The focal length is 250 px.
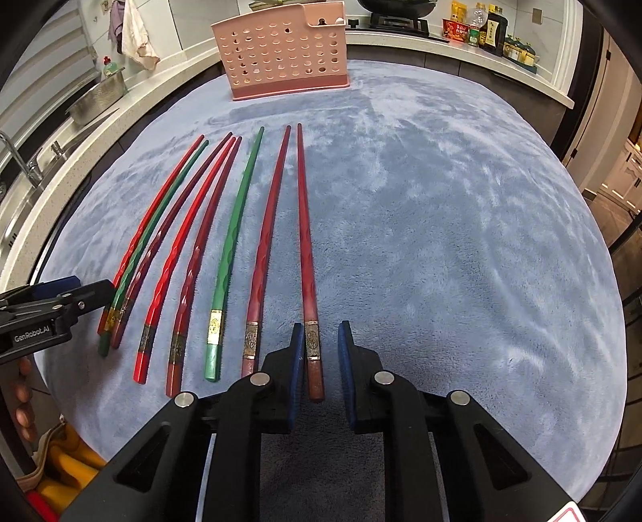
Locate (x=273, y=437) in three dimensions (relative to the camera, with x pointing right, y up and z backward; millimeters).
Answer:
(-24, -80, -98)

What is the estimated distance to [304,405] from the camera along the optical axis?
4.13 inches

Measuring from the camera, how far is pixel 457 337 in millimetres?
111

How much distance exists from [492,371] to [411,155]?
6.70 inches

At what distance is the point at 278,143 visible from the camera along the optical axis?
21.1 cm

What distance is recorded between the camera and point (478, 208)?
0.150 m

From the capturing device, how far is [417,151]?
0.608ft

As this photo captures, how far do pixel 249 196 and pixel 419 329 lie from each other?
0.487 feet

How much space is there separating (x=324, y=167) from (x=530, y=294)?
17.5cm

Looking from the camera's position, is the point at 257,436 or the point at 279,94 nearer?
the point at 257,436

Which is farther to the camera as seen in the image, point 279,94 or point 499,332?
point 279,94

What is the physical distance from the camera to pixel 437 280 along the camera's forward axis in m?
0.128

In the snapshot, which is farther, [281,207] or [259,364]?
[281,207]

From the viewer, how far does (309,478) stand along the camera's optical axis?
86 millimetres

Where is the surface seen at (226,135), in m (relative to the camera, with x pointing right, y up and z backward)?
(-0.109, 0.153, -0.238)

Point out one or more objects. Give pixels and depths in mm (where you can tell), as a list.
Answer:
- blue cloth [441, 240]: 140 mm
- sink tap [32, 174]
- pink perforated basket [285, 56]

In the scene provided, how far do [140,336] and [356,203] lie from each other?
0.571 feet

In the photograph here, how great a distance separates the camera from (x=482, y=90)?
31.1 centimetres
